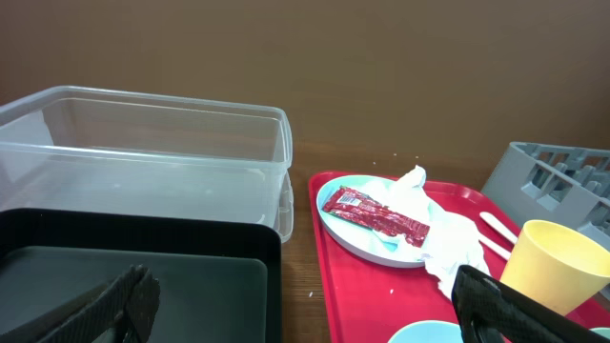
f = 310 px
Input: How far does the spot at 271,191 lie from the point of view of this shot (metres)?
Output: about 0.331 metres
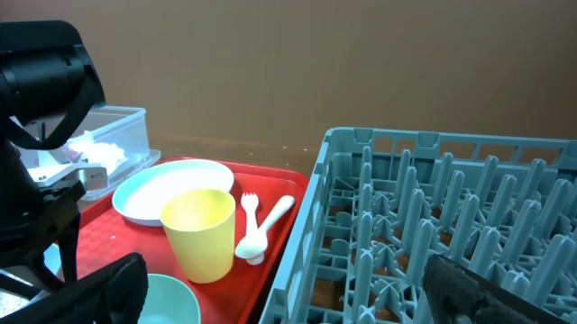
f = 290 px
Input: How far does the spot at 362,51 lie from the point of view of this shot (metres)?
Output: about 0.540 metres
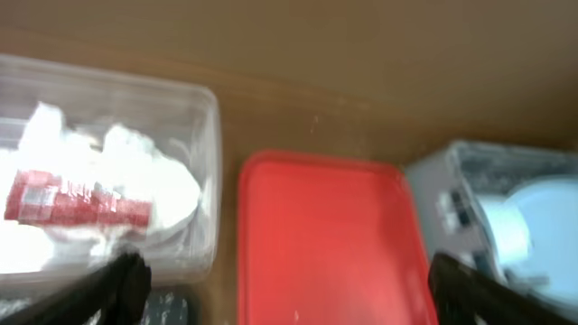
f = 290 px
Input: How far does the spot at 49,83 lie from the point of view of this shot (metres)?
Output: about 0.292 metres
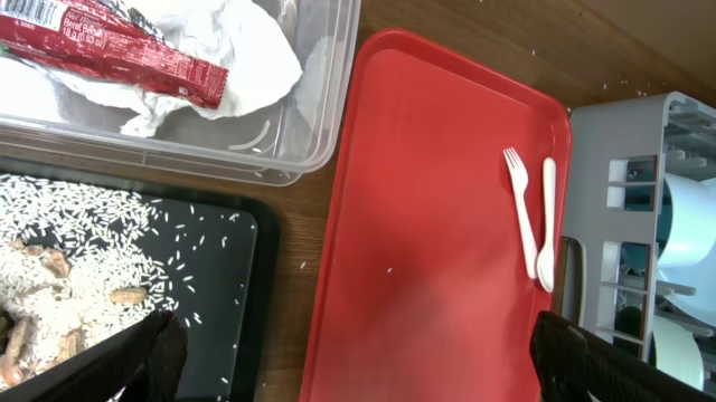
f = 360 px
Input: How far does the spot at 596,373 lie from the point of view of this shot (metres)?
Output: about 0.069 metres
